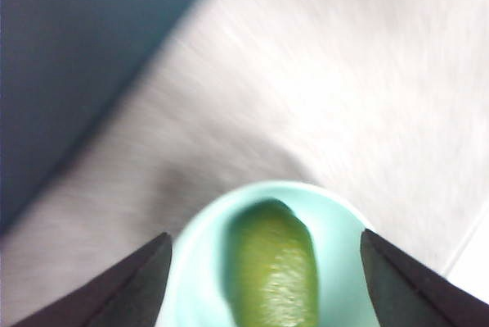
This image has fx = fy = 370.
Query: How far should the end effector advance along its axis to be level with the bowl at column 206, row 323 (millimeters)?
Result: Approx. 75 mm.
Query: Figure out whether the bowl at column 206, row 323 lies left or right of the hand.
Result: Left.
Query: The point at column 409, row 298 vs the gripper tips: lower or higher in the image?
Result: Lower.
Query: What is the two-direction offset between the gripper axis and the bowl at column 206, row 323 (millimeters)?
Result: 39 mm left; 110 mm down.
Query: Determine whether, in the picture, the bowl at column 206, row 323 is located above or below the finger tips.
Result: Below.
